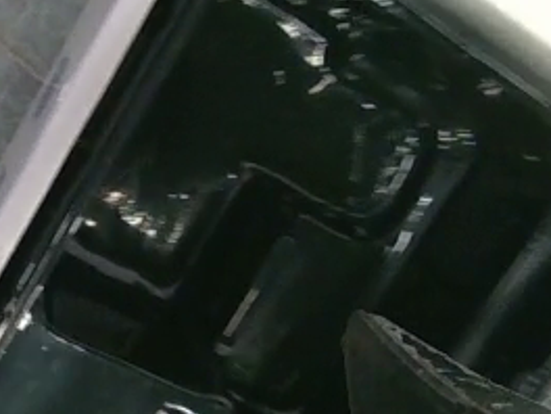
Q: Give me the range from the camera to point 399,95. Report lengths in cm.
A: 22.1
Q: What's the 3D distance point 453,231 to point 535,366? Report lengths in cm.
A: 4.1
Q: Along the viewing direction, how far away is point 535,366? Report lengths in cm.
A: 22.8
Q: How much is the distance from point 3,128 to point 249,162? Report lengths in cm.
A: 6.5
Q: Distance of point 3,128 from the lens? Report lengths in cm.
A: 20.7
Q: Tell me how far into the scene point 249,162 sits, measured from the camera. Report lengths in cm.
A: 21.6
